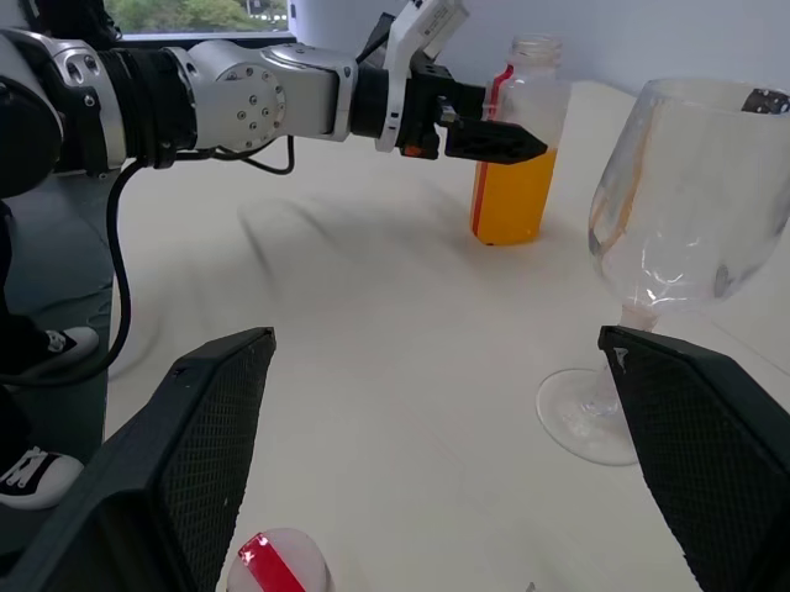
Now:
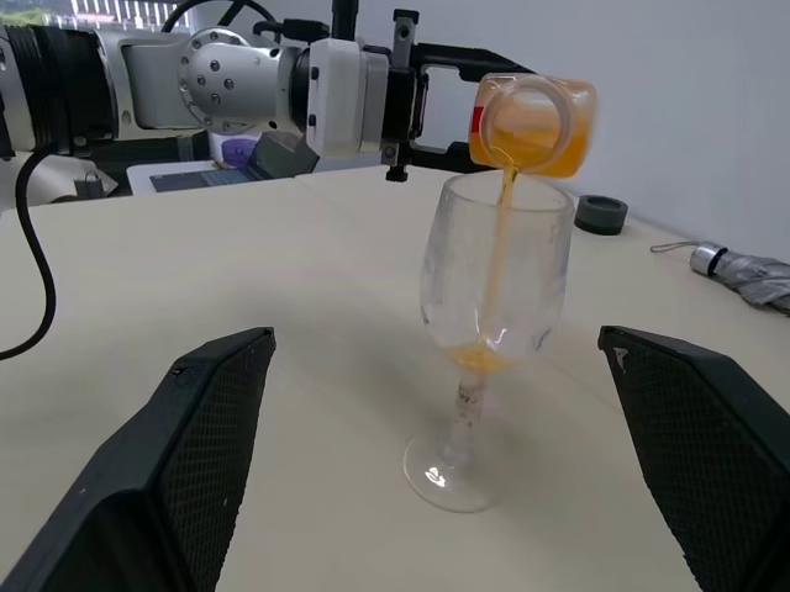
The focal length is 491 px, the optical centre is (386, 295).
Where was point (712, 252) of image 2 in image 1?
out of view
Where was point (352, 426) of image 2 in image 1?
[479, 360]
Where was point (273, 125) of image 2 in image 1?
moved
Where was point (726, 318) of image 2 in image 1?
out of view
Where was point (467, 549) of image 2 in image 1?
[611, 501]
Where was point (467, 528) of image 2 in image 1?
[610, 479]
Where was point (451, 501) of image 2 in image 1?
[591, 448]
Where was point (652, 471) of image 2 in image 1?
on the gripper
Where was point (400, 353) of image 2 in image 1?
[526, 288]
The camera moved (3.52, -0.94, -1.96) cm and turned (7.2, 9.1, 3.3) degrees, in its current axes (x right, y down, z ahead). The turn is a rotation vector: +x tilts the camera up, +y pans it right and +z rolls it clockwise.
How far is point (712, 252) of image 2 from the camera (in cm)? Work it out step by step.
In image 1: out of view, so can't triangulate
Estimated depth ≈ 53.3 cm
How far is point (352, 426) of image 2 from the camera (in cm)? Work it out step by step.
In image 1: (479, 360)
Lens distortion: small
Corrected for the turn = (479, 360) rotated by (-7.2, -9.1, -3.3) degrees = (407, 419)
Shift in x = 407 − 352 = 55 px
Pixels from centre = 407 − 386 = 21 px
Depth = (focal length × move right − pixels from centre × move ahead) ÷ shift = (491 × 3.52 − 21 × (-1.96)) ÷ 55 = (1728.32 − (-41.16)) ÷ 55 = 1769.48 ÷ 55 = 32.2 cm
